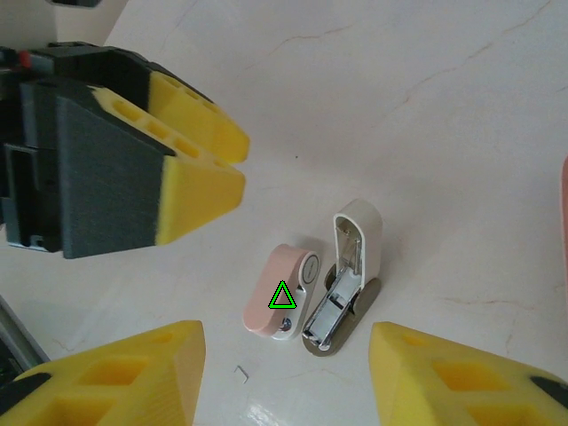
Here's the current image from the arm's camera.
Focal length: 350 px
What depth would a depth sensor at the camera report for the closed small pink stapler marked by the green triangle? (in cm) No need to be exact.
Relative to the camera, the closed small pink stapler marked by the green triangle sits at a depth of 22 centimetres.
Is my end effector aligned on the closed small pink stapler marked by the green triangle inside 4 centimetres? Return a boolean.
false
